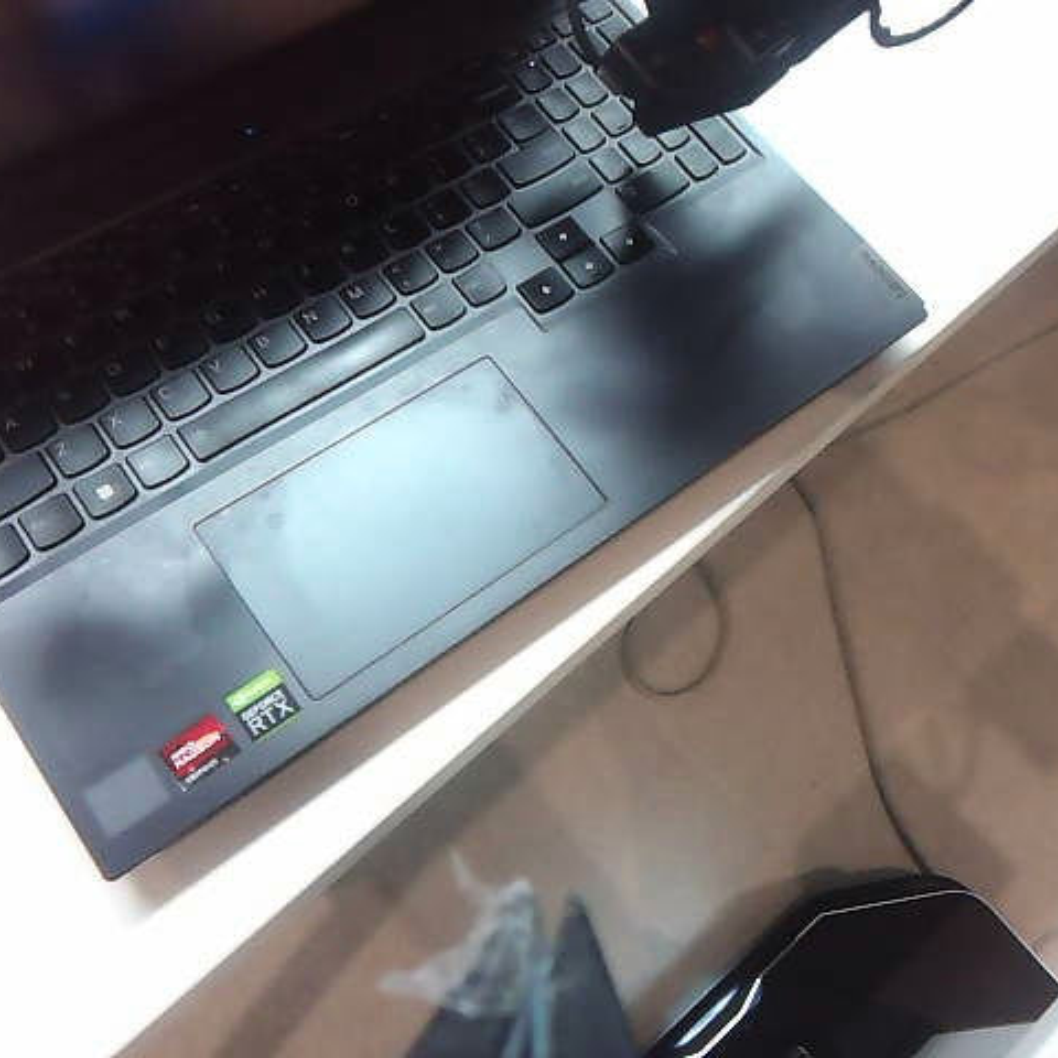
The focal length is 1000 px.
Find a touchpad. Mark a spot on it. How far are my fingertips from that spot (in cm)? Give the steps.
Where the fingertips would meet: at (542, 932), depth ≈ 9.5 cm
Touchpad: at (402, 519), depth ≈ 35.0 cm
Forward = object depth − fingertip depth = 35.0 − 9.5 = 25.5 cm
Right of the fingertips ≈ -7.4 cm
Down from the fingertips ≈ -4.2 cm
Total distance = √(forward² + right² + down²) = √(25.5² + (-7.4)² + (-4.2)²) = 26.9 cm
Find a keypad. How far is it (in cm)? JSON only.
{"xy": [250, 287], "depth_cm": 37.9}
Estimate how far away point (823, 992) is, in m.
0.92
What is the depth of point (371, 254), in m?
0.39
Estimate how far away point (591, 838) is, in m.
1.04
